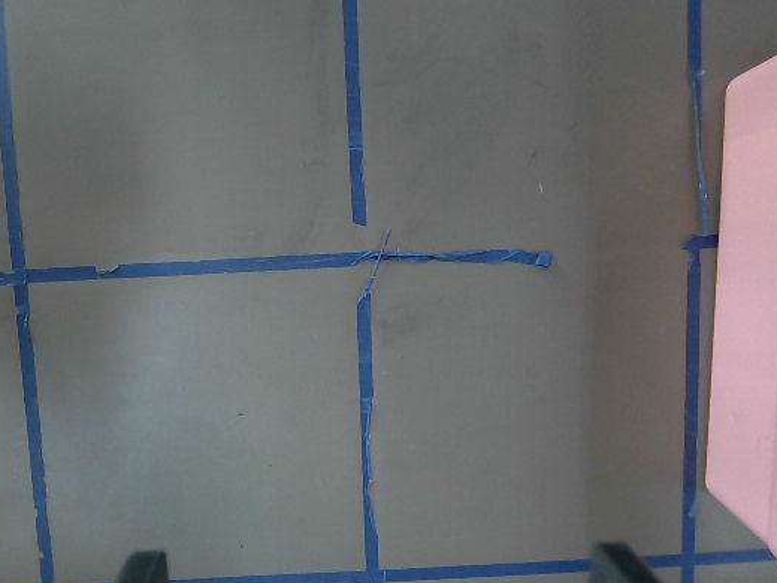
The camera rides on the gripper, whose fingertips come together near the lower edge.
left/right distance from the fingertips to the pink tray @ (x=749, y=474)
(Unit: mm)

Right by 262 mm.

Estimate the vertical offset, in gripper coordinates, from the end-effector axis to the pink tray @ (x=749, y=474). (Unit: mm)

Down by 77 mm.

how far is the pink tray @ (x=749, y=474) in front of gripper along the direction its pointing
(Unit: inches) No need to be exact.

11 in.

